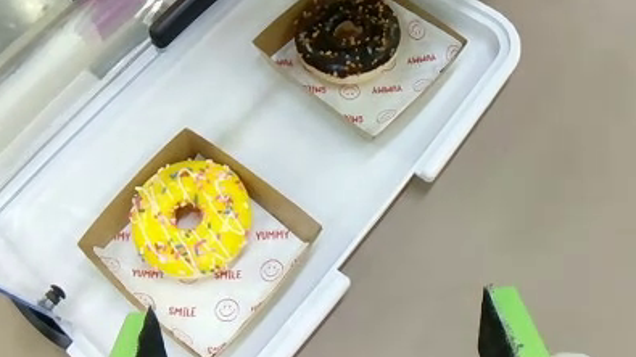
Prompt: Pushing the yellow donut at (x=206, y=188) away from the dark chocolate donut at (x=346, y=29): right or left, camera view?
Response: Left.

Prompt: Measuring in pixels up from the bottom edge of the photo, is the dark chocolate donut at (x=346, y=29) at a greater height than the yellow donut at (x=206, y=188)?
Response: Yes.

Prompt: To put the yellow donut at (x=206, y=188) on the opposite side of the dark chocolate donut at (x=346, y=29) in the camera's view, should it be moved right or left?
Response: Right.

